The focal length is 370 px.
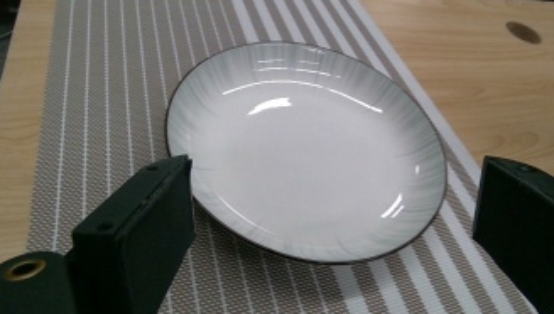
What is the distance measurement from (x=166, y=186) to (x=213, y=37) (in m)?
0.265

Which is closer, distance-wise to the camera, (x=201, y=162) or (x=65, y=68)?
(x=201, y=162)

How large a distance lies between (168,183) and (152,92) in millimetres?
203

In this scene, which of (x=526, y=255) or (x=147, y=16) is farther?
(x=147, y=16)

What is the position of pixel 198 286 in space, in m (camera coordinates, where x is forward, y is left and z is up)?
(0.191, 0.040, -0.066)

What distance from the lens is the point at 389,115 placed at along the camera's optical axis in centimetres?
27.5

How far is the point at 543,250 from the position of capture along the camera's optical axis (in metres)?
0.071

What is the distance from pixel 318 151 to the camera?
0.261m

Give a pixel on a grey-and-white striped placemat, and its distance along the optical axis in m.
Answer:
[97,80], 0.267 m

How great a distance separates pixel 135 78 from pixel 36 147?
8.1 centimetres

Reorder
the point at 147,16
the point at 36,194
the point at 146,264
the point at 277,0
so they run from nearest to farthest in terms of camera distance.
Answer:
the point at 146,264 → the point at 36,194 → the point at 147,16 → the point at 277,0

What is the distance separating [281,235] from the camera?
0.685 ft

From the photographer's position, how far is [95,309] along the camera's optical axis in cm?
6.9

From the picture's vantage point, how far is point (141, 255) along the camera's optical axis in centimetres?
7.1

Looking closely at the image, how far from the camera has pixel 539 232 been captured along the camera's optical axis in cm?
7.2

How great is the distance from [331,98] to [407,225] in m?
0.125

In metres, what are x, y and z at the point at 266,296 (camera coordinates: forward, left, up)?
(0.192, 0.005, -0.073)

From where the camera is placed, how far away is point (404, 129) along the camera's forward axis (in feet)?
0.870
